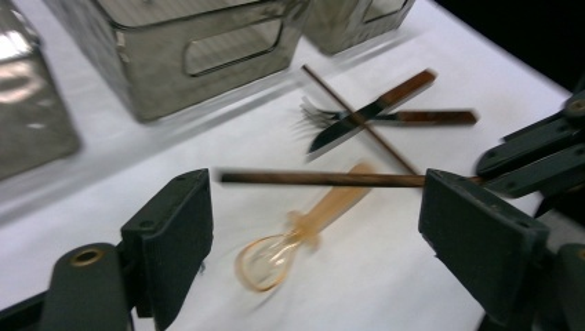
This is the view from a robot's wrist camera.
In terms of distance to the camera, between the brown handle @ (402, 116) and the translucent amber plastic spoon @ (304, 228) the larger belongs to the brown handle.
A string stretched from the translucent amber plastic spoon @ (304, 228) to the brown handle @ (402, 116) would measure 15.6 cm.
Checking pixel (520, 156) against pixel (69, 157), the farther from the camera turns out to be pixel (69, 157).
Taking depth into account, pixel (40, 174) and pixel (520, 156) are 25.3 cm apart.
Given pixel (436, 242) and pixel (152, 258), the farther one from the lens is pixel (436, 242).
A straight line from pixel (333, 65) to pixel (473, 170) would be 19.9 cm long.
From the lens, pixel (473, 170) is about 14.5 cm away.
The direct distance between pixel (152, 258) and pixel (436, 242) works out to 7.8 cm.
